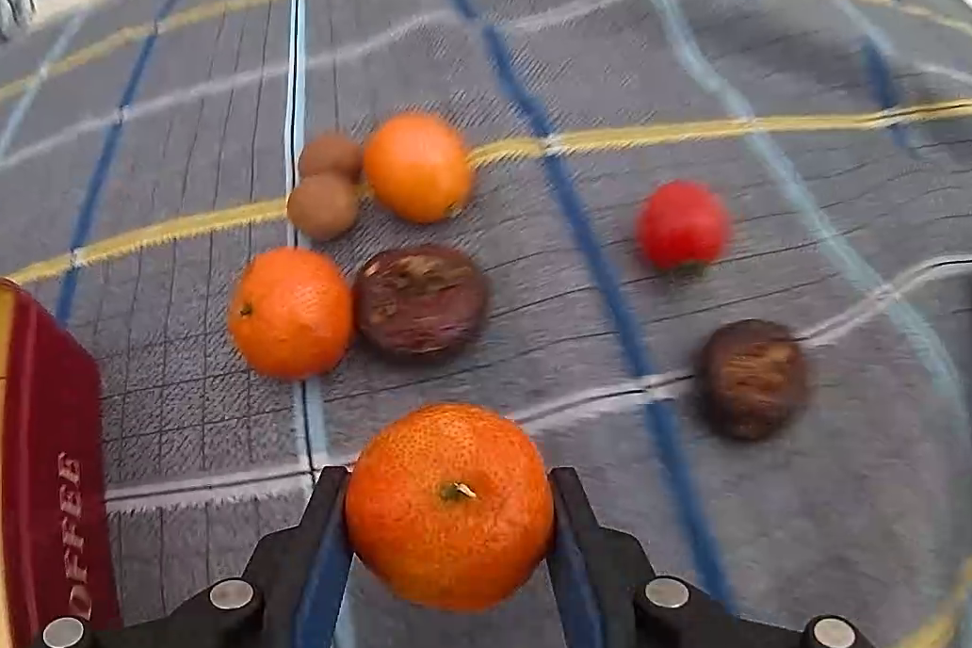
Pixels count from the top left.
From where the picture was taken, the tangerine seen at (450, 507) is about 9 cm away.
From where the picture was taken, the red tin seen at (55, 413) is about 15 cm away.
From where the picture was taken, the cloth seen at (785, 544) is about 14 cm away.
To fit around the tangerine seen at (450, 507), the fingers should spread 4 cm.
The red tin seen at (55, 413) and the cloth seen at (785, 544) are 22 cm apart.
